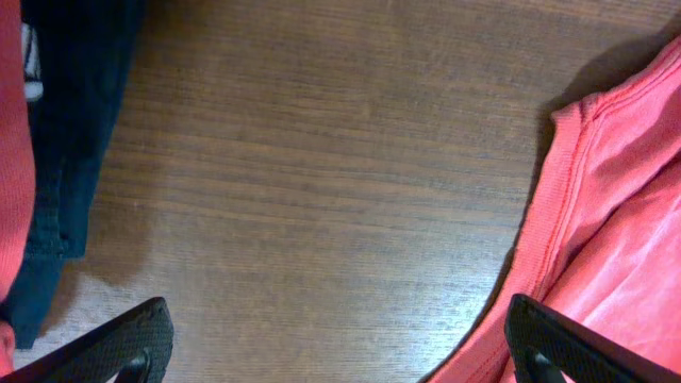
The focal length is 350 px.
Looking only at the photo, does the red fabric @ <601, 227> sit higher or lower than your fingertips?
higher
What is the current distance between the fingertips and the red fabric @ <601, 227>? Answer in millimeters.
around 158mm
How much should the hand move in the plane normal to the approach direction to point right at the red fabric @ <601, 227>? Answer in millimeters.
135mm to the right, then 21mm down
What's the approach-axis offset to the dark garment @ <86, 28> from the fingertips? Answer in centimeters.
around 5.2cm
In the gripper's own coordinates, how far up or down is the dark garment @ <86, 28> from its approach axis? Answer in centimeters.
7.1cm up
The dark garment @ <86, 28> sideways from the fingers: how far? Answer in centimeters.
8.2cm to the left
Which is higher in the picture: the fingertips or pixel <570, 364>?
the fingertips
